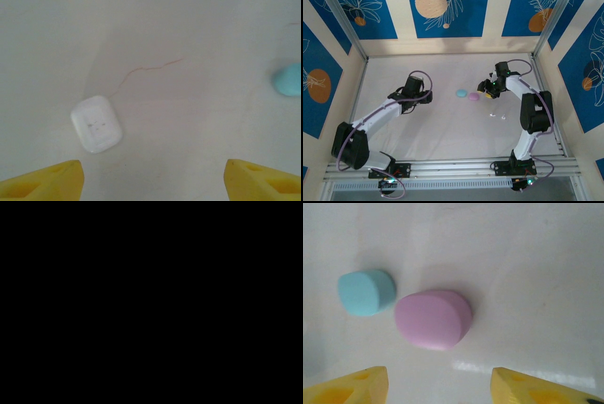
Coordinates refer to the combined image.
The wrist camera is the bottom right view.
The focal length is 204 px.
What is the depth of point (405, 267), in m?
0.17
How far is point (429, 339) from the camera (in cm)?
14.6
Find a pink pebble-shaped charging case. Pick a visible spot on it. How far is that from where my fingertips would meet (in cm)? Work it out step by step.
Where the fingertips would meet: at (439, 377), depth: about 9.4 cm
Pink pebble-shaped charging case: at (433, 319), depth: about 13.8 cm
Ahead = object depth - fingertip depth = 13.8 - 9.4 = 4.4 cm
Right of the fingertips: about -0.3 cm
Down from the fingertips: about -2.3 cm
Total distance = sqrt(ahead^2 + right^2 + down^2) = sqrt(4.4^2 + (-0.3)^2 + (-2.3)^2) = 5.0 cm
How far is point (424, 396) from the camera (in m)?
0.21
